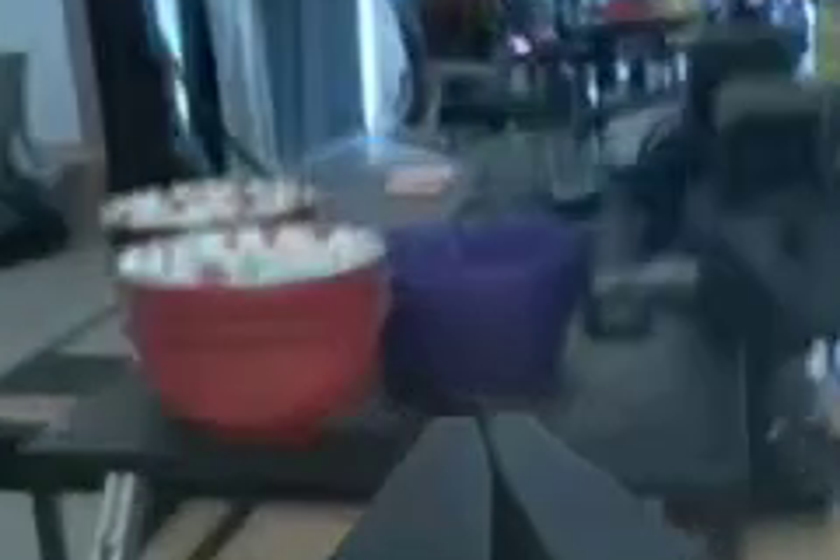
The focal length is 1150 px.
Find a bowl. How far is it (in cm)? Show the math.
Pixel: (250, 299)
Edges: (133, 345), (381, 326)
Apparent size = √((381 − 133)² + (345 − 326)²) = 249 px
Actual size ≈ 10.8 cm
Depth = focal length × actual size / apparent size = 1150 × 10.8 / 249 = 49.9 cm
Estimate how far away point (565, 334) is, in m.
0.56
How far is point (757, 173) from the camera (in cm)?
52.5
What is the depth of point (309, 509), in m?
0.74
